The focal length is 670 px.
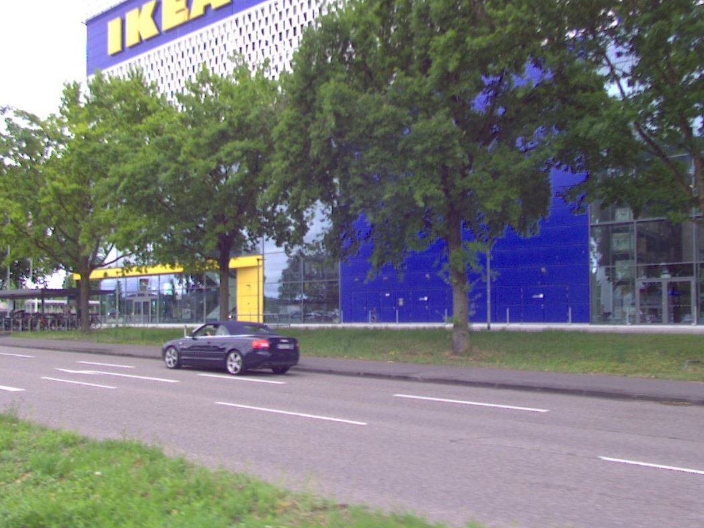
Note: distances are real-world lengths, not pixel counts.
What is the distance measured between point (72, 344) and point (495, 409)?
2715 cm

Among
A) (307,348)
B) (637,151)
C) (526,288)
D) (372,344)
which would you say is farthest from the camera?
(526,288)

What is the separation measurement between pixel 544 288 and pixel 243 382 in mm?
25465

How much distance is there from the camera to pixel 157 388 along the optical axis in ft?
44.0

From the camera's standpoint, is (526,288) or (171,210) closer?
(171,210)

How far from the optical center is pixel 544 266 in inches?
1474

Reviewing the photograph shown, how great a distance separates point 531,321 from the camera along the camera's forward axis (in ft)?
124

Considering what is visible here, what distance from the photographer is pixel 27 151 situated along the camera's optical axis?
34884 millimetres

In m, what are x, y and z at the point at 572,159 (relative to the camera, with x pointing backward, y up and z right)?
(-21.20, 3.13, 6.79)

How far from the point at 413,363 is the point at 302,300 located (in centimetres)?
2788

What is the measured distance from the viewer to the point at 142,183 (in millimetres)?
25596

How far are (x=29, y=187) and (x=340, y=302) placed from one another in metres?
20.7

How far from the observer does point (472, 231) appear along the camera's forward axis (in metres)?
25.2

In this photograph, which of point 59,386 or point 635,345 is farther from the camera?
point 635,345

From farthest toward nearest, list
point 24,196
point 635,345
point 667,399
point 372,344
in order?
point 24,196
point 372,344
point 635,345
point 667,399

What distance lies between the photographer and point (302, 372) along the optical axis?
651 inches

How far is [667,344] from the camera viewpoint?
72.2ft

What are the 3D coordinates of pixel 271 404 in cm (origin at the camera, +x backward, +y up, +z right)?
(-1107, -228, -134)

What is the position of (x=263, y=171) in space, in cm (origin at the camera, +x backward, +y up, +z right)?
(-2432, 325, -322)

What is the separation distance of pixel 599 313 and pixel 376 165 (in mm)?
21019

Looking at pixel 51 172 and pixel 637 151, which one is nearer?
pixel 637 151

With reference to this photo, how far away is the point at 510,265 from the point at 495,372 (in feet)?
70.6

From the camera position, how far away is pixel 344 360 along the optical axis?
22.0 m
